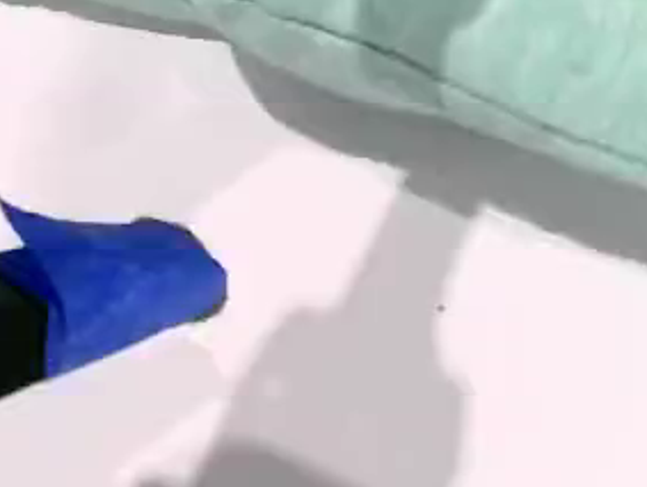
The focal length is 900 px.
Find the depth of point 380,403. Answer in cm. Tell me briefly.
Along the camera's viewing axis, point 380,403 is 11.8 centimetres out.
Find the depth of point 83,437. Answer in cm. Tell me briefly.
Along the camera's viewing axis, point 83,437 is 14.4 centimetres out.
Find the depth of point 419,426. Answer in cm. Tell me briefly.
Along the camera's viewing axis, point 419,426 is 11.4 centimetres out.
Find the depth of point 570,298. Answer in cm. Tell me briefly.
Along the camera's viewing axis, point 570,298 is 10.8 centimetres out.
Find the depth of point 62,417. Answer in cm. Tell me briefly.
Along the camera's viewing axis, point 62,417 is 14.7 centimetres out.
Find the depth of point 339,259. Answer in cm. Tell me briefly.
Along the camera's viewing axis, point 339,259 is 12.5 centimetres out.
